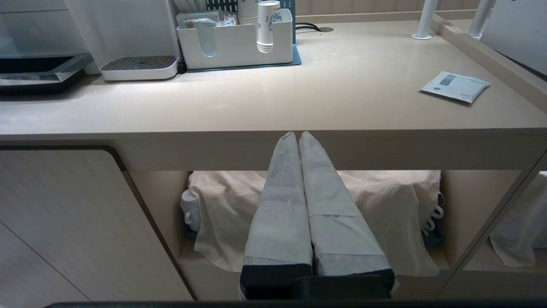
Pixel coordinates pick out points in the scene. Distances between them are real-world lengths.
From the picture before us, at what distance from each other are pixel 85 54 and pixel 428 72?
0.835m

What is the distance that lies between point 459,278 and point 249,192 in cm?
67.1

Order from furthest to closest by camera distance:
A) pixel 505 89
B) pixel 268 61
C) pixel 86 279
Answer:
pixel 86 279, pixel 268 61, pixel 505 89

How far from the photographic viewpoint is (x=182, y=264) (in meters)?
0.844

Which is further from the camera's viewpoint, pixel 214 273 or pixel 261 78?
pixel 214 273

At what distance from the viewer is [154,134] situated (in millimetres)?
508

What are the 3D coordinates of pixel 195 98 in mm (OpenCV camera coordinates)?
(-170, -127, 598)

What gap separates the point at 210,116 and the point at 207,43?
0.803ft

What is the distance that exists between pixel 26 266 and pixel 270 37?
1.029 metres

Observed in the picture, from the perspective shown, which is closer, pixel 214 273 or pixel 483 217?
pixel 483 217

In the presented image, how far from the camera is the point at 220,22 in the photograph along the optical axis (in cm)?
67.0

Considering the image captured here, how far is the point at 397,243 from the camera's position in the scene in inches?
30.60

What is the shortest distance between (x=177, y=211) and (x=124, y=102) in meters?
0.351

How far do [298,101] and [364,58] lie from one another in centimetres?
28.8

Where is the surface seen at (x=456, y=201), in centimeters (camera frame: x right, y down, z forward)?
(49.5, 12.0, 74.5)

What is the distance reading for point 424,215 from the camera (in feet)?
2.545

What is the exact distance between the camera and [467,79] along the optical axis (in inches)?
23.19

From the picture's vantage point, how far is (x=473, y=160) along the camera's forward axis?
0.512 m

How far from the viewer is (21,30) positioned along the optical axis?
659mm

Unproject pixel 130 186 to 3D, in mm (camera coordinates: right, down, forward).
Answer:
(-313, 64, 603)

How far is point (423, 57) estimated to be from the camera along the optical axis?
0.709m

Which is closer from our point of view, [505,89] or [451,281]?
[505,89]

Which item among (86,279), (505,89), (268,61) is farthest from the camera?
(86,279)
